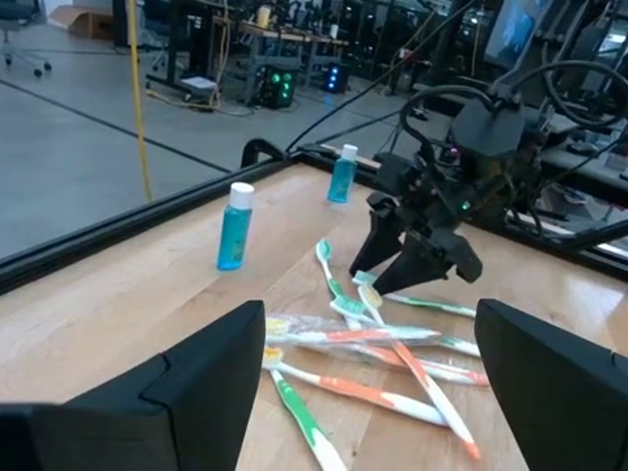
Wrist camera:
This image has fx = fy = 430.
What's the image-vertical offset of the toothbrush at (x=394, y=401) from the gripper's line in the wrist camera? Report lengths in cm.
Around 17.4 cm down, I think.
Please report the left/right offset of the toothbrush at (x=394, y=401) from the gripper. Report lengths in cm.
I'd say 4.0 cm to the right.
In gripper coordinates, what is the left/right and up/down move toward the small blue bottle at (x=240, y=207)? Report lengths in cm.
Move 9.9 cm to the left and 5.6 cm down.
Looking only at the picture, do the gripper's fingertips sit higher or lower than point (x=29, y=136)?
The gripper's fingertips are lower in the picture.
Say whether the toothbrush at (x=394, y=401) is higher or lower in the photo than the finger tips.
In the photo, the toothbrush at (x=394, y=401) appears lower than the finger tips.
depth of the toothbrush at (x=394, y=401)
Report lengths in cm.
Roughly 32.8 cm from the viewpoint.
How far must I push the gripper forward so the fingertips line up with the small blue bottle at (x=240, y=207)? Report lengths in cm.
That'd be 30.5 cm.
